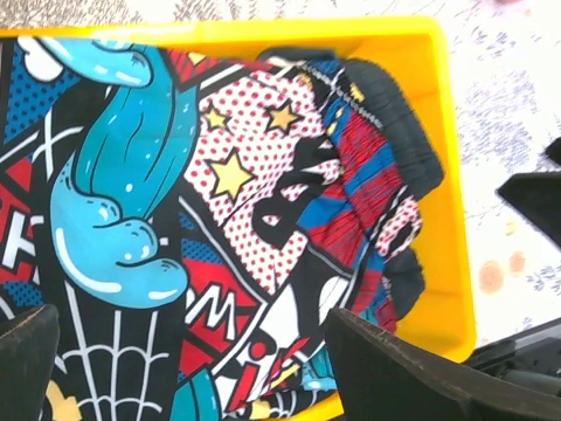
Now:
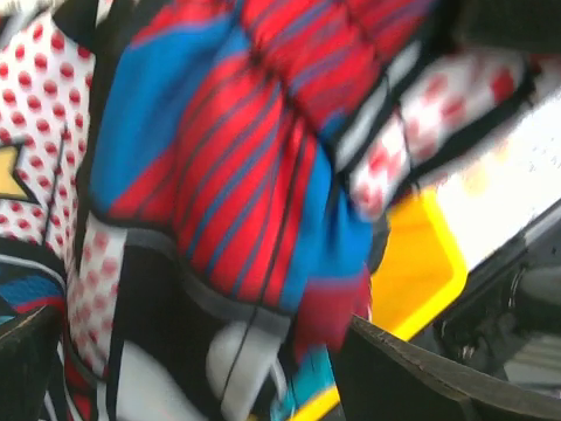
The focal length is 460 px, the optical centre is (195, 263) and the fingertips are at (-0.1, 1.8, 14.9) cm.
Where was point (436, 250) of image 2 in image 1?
[458, 317]
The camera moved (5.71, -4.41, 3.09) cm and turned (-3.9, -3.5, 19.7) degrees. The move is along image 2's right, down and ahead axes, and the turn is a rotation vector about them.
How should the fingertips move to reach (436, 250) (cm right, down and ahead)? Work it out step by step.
Same point in image 1: (458, 317)
Lens distortion: small
With the camera's turn undone = (458, 317) rotated by (3.9, 3.5, -19.7) degrees = (494, 187)
Parallax in y = 187 - 250 = -63 px
Pixels from centre = 187 - 263 = -76 px
Depth = (focal length * move down - pixels from centre * move ahead) / parallax = (460 * (-4.41) - (-76) * 3.09) / (-63) = (-2028.6 - (-234.84)) / (-63) = -1793.76 / (-63) = 28.5 cm
Right of the camera ~ 15.1 cm
Down from the camera ~ -0.8 cm
Offset = (right, down, depth) - fingertips = (15.1, -0.8, 28.5) - (-0.1, 1.8, 14.9) = (15.2, -2.6, 13.6) cm
Would the fingertips close on that exact spot? no
